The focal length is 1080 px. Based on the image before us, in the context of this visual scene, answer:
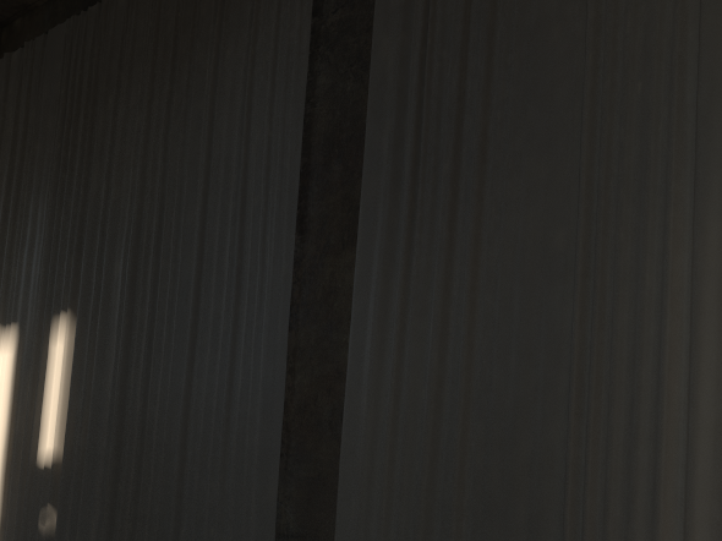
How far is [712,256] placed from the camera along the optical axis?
7.70 metres

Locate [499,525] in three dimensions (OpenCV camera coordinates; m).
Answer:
(1.12, 2.05, 8.47)

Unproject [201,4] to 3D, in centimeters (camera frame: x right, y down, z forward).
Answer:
(-188, -311, 1348)

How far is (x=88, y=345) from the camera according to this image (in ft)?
44.6

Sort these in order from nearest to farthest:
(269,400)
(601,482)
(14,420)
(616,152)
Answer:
1. (601,482)
2. (616,152)
3. (269,400)
4. (14,420)

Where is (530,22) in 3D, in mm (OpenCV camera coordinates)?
(1458, -2094, 9548)

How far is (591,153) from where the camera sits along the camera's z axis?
8721 mm

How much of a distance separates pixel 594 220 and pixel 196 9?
22.2 ft

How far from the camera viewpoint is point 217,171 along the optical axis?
40.9 feet

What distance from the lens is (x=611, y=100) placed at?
8702mm

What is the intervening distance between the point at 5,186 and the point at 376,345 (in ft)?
27.5

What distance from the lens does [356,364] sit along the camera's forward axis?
1009 centimetres

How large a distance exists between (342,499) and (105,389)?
4.52 metres

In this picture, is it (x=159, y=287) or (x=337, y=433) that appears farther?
(x=159, y=287)

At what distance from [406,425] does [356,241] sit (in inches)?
84.9

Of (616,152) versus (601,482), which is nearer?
(601,482)

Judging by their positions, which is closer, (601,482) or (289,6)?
(601,482)

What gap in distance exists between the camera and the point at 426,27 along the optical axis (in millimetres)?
10479

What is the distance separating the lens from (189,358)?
12.0 m

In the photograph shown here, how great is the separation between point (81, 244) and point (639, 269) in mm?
8479

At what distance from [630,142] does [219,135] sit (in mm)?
5538

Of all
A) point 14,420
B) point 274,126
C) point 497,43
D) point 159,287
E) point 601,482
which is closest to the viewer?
point 601,482

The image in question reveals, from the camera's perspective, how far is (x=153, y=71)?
45.6 feet
